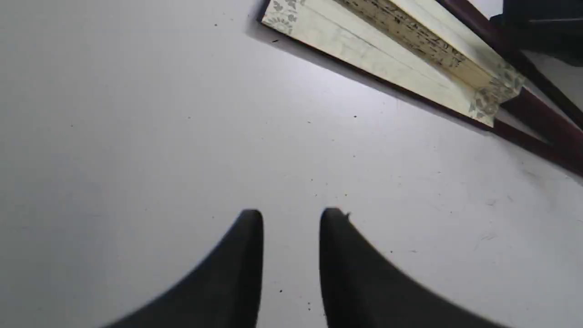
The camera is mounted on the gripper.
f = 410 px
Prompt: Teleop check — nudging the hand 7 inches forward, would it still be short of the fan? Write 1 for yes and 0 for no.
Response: 1

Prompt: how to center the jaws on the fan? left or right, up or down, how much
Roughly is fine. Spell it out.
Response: Three inches right, then one inch up.

